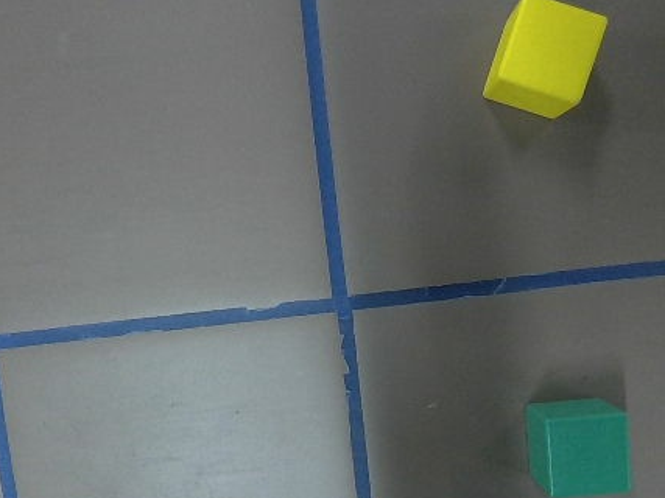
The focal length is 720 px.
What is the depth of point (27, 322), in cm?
47.4
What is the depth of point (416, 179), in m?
0.459
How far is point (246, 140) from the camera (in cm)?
45.7
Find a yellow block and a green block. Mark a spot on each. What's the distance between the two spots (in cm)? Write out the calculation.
Yellow block: at (545, 55), depth ≈ 40.2 cm
Green block: at (580, 448), depth ≈ 42.5 cm
Gap in the image plane ≈ 22.4 cm
Depth gap = 42.5 − 40.2 = 2.3 cm
Distance = √(gap in the image plane² + depth gap²) = √(22.4² + 2.3²) = 22.5 cm
